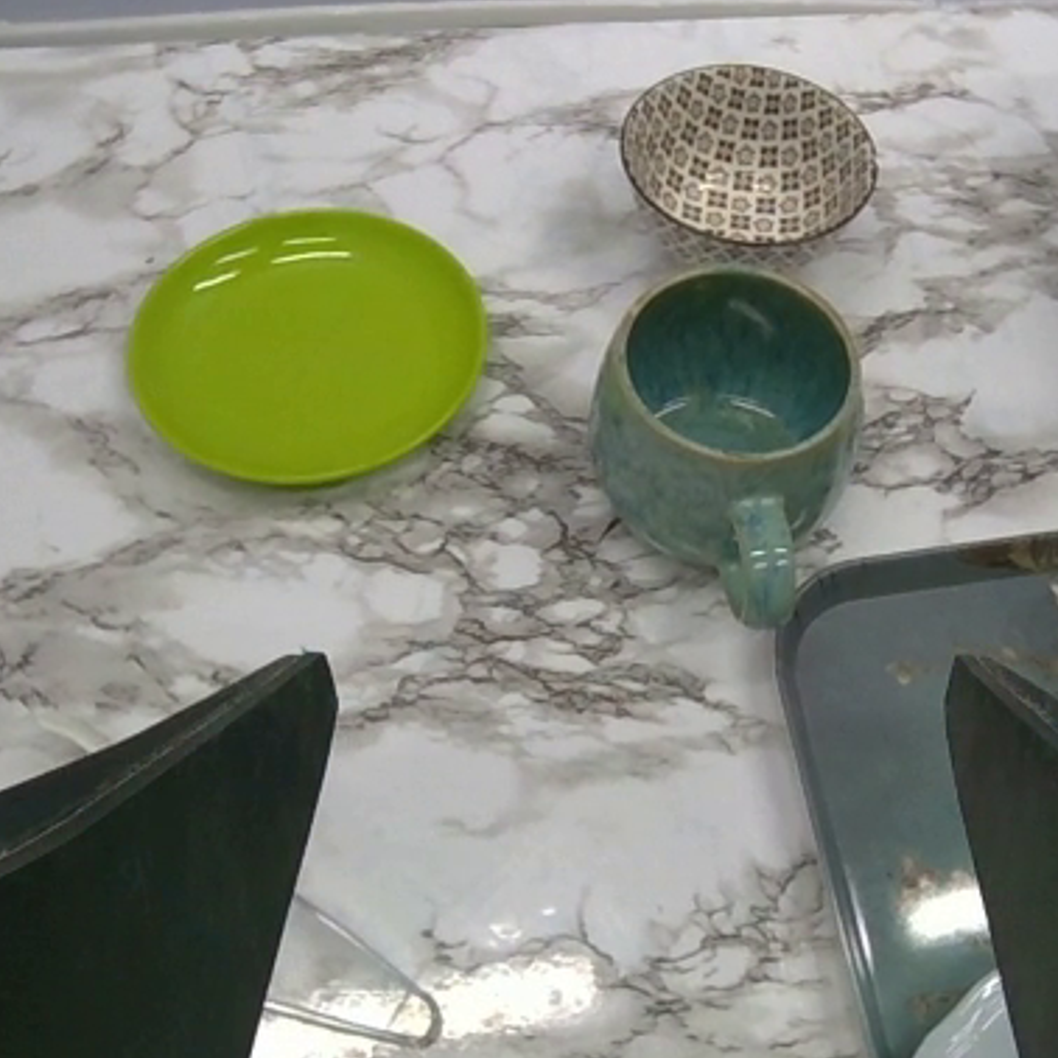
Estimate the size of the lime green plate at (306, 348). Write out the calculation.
Real size ≈ 14.9 cm
Edge pixels: (130, 347), (482, 347)
Apparent size = 482 − 130 = 352 px
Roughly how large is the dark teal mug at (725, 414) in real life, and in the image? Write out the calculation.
Real size ≈ 11.5 cm
Edge pixels: (669, 551), (783, 278)
Apparent size = √((783 − 669)² + (551 − 278)²) = 296 px
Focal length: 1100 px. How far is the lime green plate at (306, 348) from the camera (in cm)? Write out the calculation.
Distance from the camera = focal length × real size / apparent size = 1100 × 14.9 / 352 = 46.6 cm
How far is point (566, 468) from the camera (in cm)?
47.3
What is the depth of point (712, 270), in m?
0.422
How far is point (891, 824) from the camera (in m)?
0.404
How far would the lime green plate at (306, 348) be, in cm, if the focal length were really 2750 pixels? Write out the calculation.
Distance from the camera = focal length × real size / apparent size = 2750 × 14.9 / 352 = 116.4 cm
